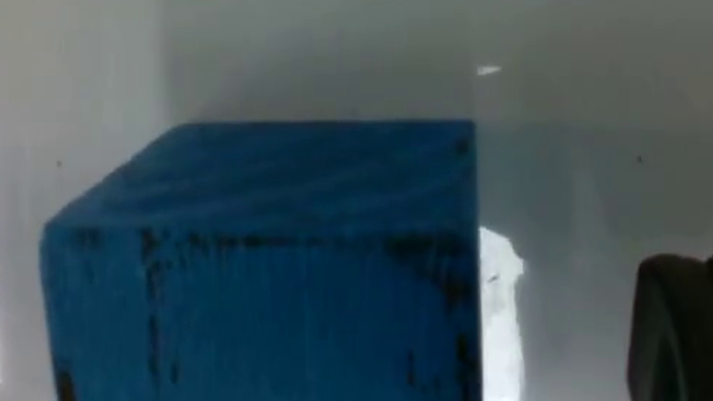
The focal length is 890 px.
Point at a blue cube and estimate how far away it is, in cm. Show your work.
Position in the image: (254, 264)
Edge pixels: (41, 262), (476, 262)
Size in the image = 476 - 41 = 435 px
Physical size: about 5.1 cm
Depth = focal length * physical size / size in the image = 890 * 5.1 / 435 = 10.4 cm
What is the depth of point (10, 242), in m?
0.165
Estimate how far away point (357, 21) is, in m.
0.148
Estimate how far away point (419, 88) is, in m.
0.149
